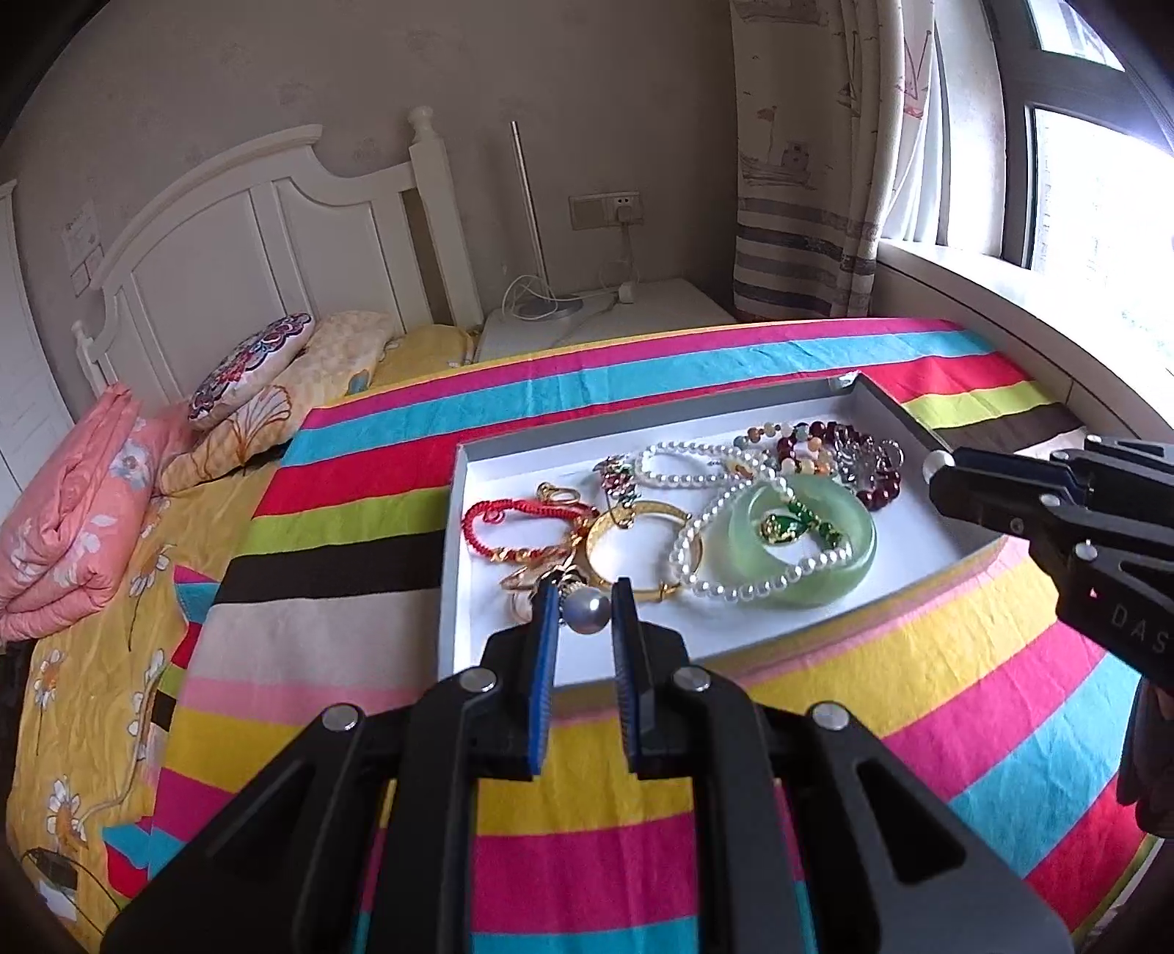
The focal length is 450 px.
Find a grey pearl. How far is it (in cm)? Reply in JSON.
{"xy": [585, 607], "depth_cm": 11.9}
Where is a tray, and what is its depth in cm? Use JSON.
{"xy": [919, 544], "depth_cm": 19.9}
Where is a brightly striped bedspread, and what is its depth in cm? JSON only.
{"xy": [348, 614], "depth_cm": 22.3}
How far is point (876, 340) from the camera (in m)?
0.39
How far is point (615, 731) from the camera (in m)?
0.16
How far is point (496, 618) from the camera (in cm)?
20.8
